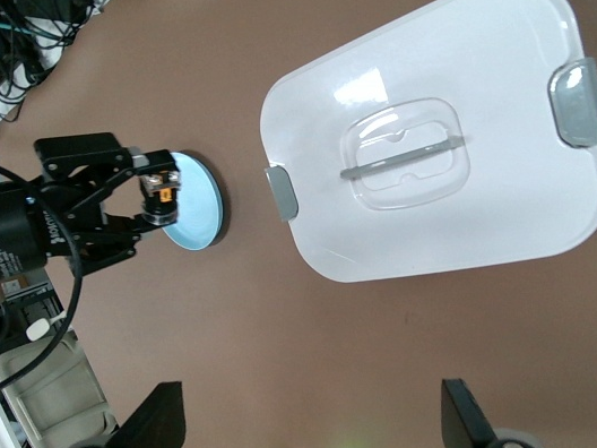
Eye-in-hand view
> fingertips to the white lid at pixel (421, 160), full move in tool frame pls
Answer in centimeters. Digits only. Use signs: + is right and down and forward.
9.0, -9.6, 26.9
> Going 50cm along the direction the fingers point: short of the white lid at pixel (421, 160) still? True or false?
false
